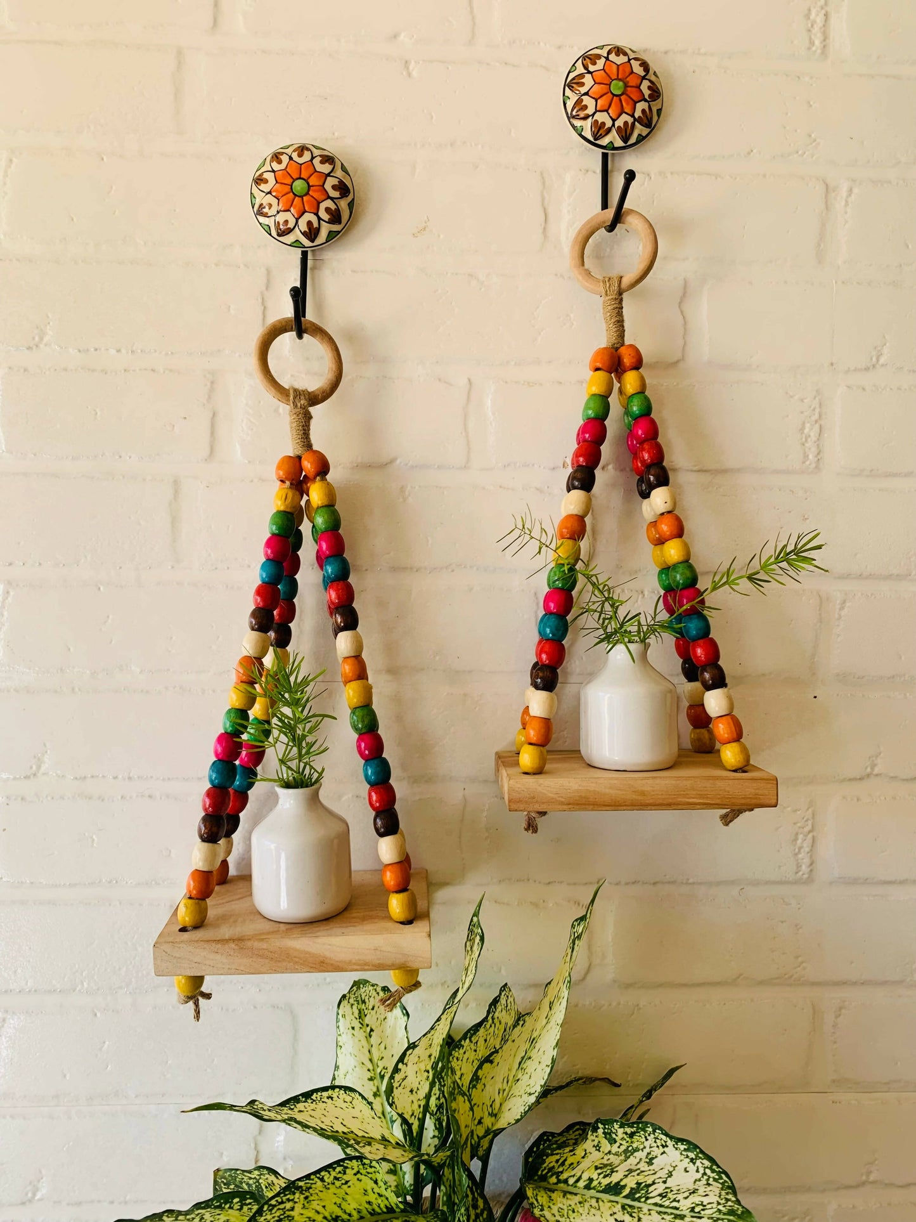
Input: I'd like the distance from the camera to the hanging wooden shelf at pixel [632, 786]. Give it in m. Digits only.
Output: 0.709
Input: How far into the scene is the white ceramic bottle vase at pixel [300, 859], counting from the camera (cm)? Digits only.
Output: 70.6
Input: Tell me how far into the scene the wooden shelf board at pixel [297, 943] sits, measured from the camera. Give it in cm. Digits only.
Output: 69.5
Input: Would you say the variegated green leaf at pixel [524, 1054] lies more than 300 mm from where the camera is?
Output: Yes.
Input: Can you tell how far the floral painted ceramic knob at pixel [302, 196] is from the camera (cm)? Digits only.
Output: 76.9
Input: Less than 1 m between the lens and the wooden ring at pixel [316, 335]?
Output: Yes.
